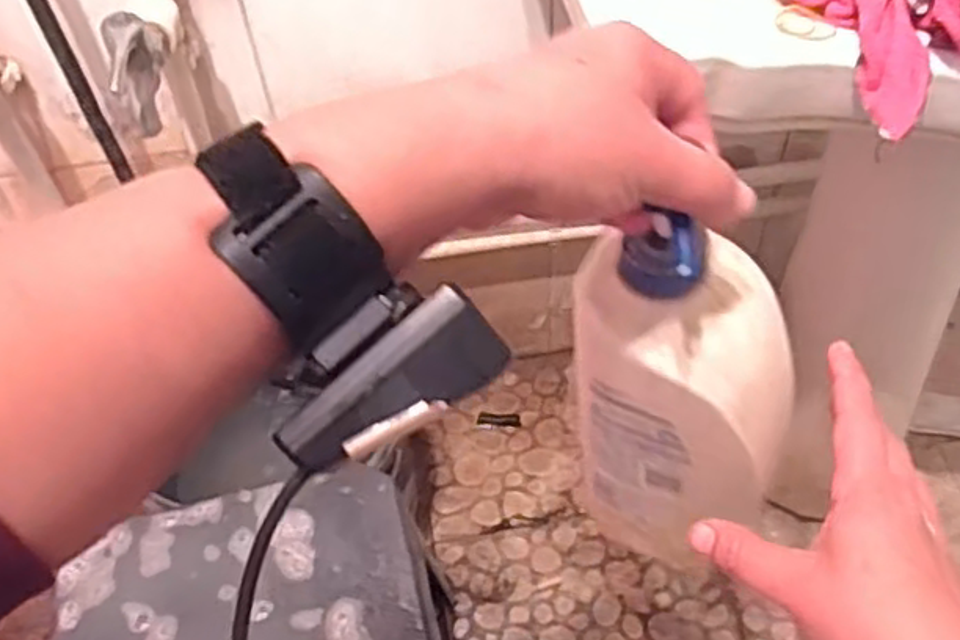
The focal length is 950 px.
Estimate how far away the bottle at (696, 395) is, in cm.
45.5
